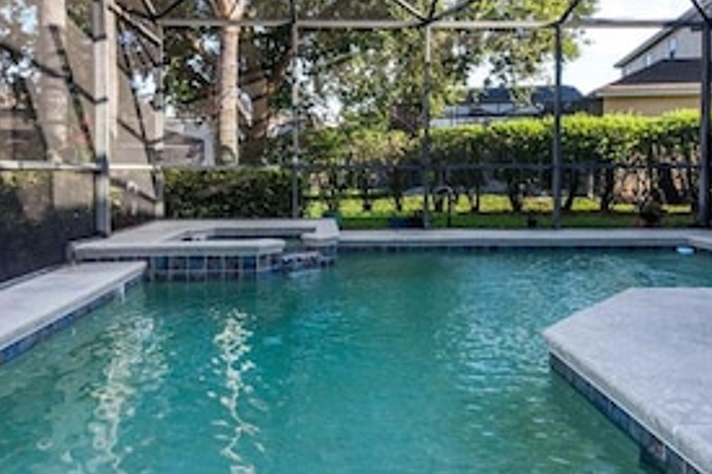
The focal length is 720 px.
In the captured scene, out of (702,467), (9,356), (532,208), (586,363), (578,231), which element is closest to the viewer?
(702,467)

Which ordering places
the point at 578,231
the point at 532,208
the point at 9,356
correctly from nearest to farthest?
the point at 9,356 → the point at 578,231 → the point at 532,208

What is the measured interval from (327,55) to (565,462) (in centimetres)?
1123

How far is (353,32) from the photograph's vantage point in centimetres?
1307

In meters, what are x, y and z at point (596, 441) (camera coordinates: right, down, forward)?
(1.17, 0.97, 3.66)

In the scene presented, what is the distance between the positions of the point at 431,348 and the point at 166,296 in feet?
10.5

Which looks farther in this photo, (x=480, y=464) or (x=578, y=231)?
(x=578, y=231)

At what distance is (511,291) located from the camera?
7381 millimetres

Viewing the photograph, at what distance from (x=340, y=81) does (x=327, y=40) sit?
0.89 m

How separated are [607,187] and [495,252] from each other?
4.19m

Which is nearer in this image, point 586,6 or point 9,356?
point 9,356

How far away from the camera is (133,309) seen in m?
6.70

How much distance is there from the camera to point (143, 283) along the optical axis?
313 inches

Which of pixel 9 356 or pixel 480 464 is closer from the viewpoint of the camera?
pixel 480 464

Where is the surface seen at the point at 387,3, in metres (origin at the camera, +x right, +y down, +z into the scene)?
(0.48, -3.65, 10.84)

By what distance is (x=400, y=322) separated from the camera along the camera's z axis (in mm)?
6091

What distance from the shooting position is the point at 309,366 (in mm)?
4915

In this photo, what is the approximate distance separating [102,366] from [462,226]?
836cm

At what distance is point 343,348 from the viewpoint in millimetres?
5345

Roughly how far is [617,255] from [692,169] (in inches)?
126

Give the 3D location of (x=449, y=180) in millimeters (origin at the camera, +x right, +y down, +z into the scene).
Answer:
(1688, -1095, 13019)

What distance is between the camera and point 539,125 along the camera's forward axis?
13.4m

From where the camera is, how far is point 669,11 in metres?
10.6
